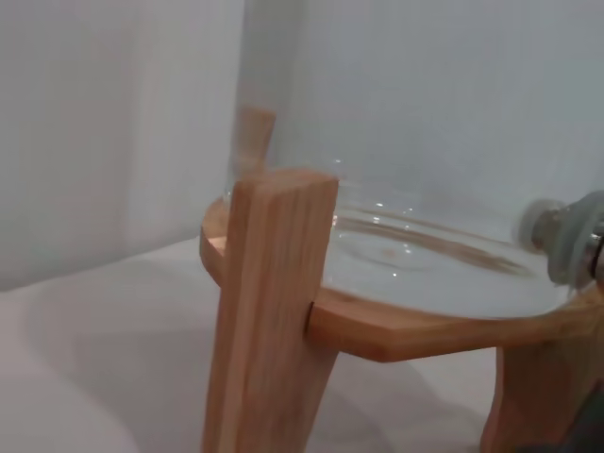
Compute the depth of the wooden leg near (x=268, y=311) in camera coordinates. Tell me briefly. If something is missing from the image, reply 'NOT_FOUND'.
16.2 cm, roughly.
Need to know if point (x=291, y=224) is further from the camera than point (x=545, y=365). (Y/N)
N
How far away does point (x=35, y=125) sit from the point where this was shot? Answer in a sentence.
I'd estimate 34.7 cm.
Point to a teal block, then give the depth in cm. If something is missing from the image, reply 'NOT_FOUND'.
NOT_FOUND
